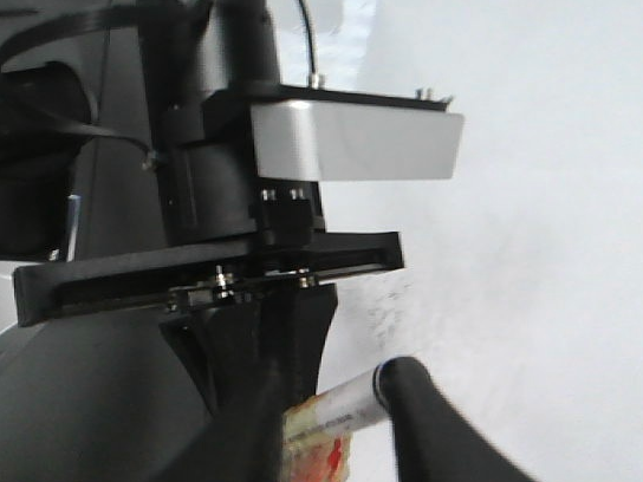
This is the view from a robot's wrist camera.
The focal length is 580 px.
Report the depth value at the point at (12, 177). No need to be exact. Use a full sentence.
The distance between the lens and the point at (12, 177) is 46 cm.
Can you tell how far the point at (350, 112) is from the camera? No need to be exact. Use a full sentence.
The point at (350, 112) appears at a camera distance of 17 cm.
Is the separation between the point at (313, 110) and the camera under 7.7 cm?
no
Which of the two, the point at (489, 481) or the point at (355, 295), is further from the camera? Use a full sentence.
Checking the point at (489, 481) against the point at (355, 295), the farther from the camera turns out to be the point at (355, 295).
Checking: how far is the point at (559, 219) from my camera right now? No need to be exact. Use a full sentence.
The distance between the lens and the point at (559, 219) is 35 cm.
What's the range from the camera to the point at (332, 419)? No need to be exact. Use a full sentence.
The camera depth at the point at (332, 419) is 17 cm.
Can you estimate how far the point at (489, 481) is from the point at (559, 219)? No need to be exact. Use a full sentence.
The segment joining the point at (559, 219) and the point at (489, 481) has a length of 31 cm.
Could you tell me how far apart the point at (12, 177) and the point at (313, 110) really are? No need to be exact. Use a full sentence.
As the crow flies, the point at (12, 177) to the point at (313, 110) is 37 cm.
